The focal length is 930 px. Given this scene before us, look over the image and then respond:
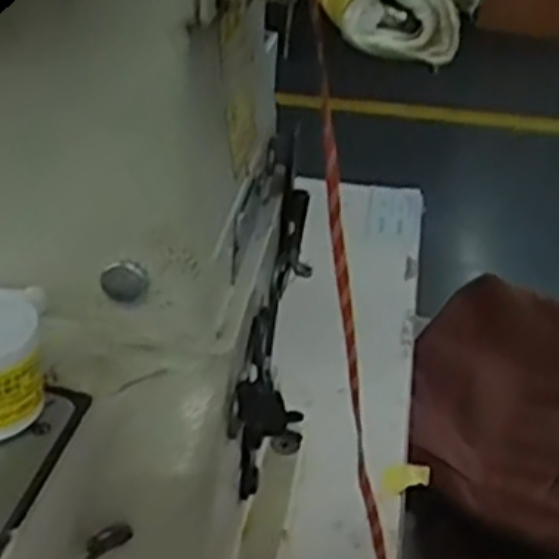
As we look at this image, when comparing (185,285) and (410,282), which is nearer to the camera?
(185,285)

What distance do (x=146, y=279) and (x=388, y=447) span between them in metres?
0.25

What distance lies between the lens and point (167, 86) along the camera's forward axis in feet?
0.86

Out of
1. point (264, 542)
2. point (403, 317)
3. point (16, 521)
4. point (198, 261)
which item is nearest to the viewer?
point (16, 521)

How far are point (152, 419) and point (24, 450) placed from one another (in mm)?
49

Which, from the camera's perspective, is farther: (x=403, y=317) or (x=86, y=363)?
(x=403, y=317)

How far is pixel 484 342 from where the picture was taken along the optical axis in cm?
77.9

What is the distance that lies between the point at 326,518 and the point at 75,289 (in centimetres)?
21.4

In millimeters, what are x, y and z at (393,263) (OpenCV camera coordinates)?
(80, -11, 656)

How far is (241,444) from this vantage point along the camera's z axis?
0.39m

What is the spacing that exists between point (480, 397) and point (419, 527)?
13.7 cm

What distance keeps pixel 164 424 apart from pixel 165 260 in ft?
0.18

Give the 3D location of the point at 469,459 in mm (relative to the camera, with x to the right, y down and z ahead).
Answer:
(135, 128, 653)

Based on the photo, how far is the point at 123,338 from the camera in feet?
0.99

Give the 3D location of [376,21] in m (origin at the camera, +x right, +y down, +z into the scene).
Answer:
(0.026, -0.067, 0.246)

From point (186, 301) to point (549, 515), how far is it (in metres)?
0.42

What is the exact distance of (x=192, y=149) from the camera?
0.28m

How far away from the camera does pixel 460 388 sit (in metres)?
0.72

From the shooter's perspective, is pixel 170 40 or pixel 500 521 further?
pixel 500 521

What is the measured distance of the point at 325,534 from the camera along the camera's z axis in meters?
0.45

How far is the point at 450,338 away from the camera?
30.32 inches

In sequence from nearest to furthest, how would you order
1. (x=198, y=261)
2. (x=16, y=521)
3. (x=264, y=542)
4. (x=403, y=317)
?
(x=16, y=521) < (x=198, y=261) < (x=264, y=542) < (x=403, y=317)

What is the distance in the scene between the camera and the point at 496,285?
2.704 ft
